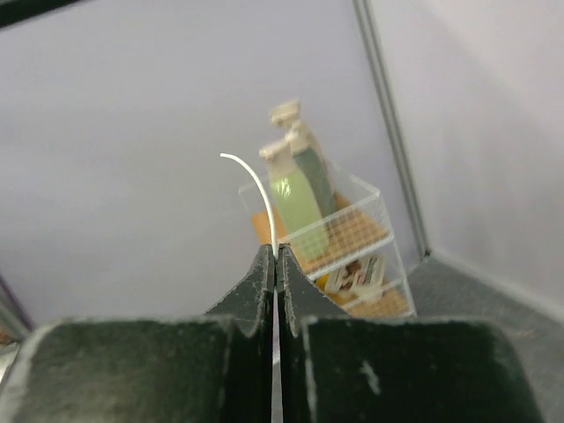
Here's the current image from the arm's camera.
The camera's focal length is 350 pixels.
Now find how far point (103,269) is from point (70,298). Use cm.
The distance is about 9.5 cm.

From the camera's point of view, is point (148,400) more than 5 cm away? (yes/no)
no

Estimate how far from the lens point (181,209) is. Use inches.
Roughly 31.2 in from the viewpoint.

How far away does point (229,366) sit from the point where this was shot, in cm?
About 3.8 cm from the camera.

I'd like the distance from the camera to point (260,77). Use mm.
It's roughly 781 mm from the lens.

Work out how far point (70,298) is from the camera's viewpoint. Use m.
That's 0.755 m.

